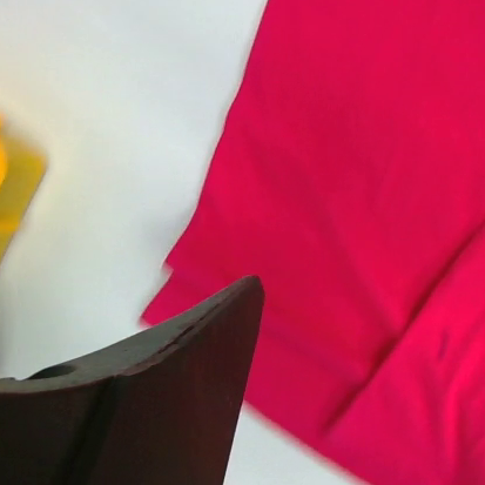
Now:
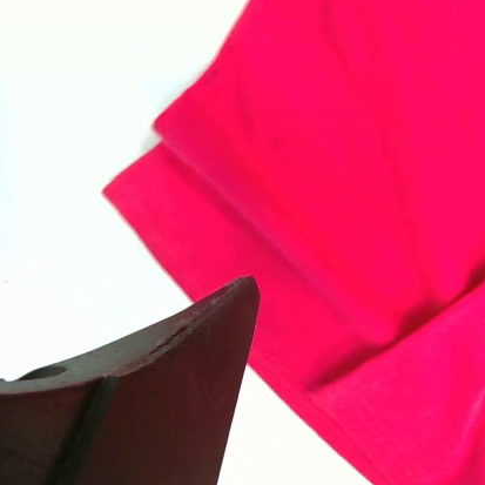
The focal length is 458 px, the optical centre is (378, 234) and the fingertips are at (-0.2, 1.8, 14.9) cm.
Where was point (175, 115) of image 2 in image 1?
[179, 252]
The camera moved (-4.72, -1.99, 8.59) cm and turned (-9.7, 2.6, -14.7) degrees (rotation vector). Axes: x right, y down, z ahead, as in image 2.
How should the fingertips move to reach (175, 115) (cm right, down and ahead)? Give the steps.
Same point in image 1: (179, 252)
Lens distortion: small
Corrected for the turn = (179, 252) rotated by (9.7, -2.6, 14.7) degrees = (162, 118)
Disparity in x = 162 - 175 = -13 px
Pixels from centre = 162 - 378 = -216 px
Depth = (focal length * move right - pixels from centre * move ahead) / disparity = (458 * (-4.72) - (-216) * 8.59) / (-13) = (-2161.76 - (-1855.44)) / (-13) = -306.32 / (-13) = 23.6 cm
Right of the camera = (x - centre x) * depth / focal length = (175 - 378) * 23.6 / 458 = -10.5 cm
Down from the camera = (y - centre y) * depth / focal length = (115 - 234) * 23.6 / 458 = -6.1 cm
From the fingertips = (right, down, depth) - fingertips = (-10.5, -6.1, 23.6) - (-0.2, 1.8, 14.9) = (-10.3, -7.9, 8.7) cm
Would the fingertips close on that exact spot? no
